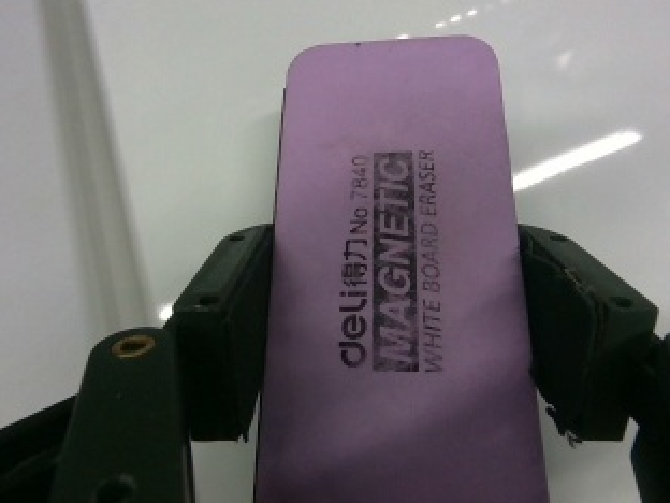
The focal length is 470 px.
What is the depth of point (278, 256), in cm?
8.8
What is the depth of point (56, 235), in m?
0.155
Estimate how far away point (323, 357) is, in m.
0.081
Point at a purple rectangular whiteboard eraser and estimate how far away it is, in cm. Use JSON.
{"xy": [400, 411], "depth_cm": 7.7}
